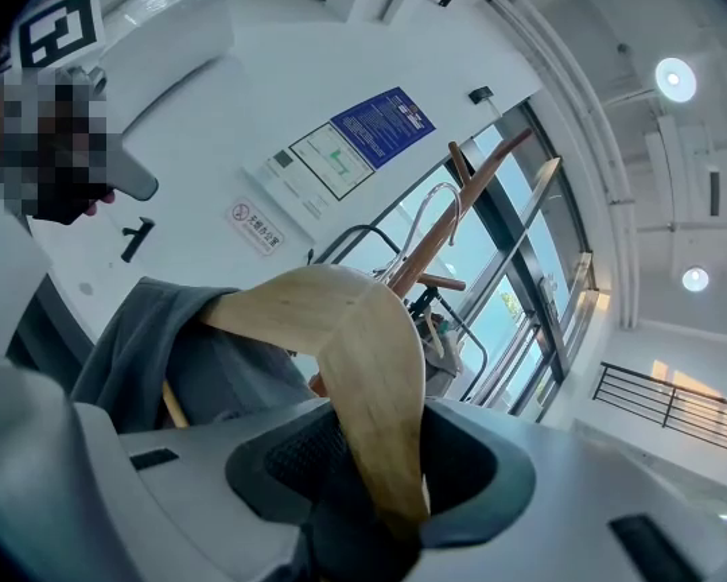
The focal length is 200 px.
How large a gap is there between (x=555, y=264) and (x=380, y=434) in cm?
314.7

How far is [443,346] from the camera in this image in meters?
0.76

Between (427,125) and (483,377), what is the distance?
199.4 cm

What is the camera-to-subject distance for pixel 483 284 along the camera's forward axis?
4.655ft

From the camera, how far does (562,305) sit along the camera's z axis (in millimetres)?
2122

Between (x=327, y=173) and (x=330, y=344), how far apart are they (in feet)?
2.68

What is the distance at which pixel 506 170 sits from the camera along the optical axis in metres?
1.55

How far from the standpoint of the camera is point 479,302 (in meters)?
1.38

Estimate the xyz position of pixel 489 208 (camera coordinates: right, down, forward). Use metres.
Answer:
(0.991, -0.673, 1.380)

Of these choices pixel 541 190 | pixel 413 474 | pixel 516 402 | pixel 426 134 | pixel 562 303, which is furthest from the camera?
pixel 562 303

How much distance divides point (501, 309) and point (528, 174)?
1679mm

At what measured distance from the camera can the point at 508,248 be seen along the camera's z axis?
1.46 metres

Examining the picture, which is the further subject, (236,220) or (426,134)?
(426,134)

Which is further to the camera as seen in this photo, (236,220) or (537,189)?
(537,189)

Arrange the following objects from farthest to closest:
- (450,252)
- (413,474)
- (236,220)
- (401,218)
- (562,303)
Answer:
(562,303), (450,252), (401,218), (236,220), (413,474)

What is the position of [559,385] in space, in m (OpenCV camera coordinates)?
(3.083, 1.521, 2.195)

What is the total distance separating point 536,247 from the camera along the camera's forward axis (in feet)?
5.79

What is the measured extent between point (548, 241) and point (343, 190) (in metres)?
2.58

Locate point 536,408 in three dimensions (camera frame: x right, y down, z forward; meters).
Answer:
(2.532, 1.764, 2.127)

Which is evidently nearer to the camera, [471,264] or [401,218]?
[401,218]

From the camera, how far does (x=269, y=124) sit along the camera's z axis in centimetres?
65.0

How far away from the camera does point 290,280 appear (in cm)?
9.6

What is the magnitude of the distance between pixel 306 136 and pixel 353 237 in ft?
1.49
